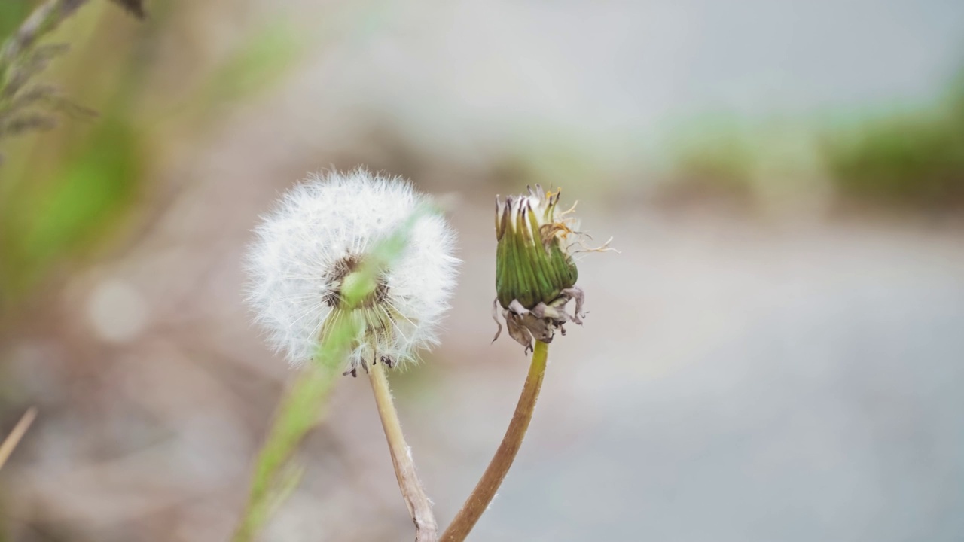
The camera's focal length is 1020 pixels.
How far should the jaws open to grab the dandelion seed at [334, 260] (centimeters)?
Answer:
Looks like 4cm.
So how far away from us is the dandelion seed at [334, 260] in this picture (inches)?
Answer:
That's 8in.
